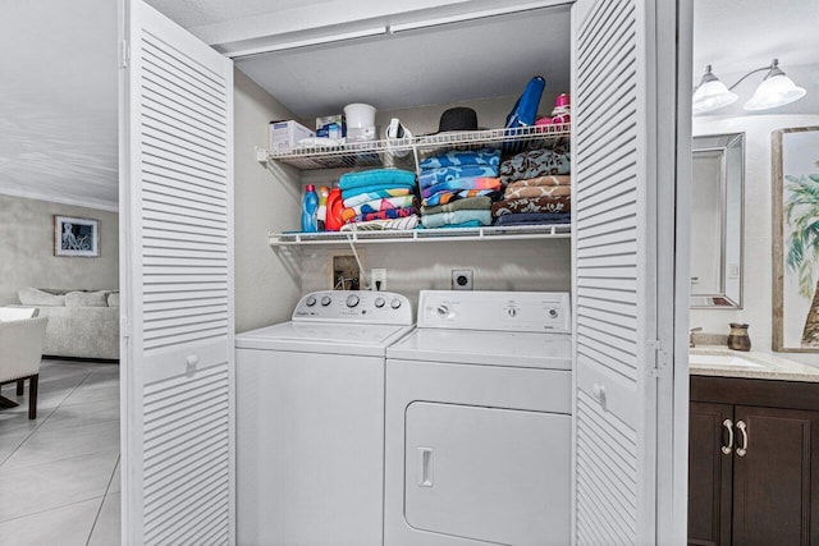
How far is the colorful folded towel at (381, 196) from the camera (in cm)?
199.4
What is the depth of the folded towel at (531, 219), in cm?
171.6
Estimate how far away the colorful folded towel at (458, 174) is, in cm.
188.2
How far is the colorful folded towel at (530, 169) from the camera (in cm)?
180.8
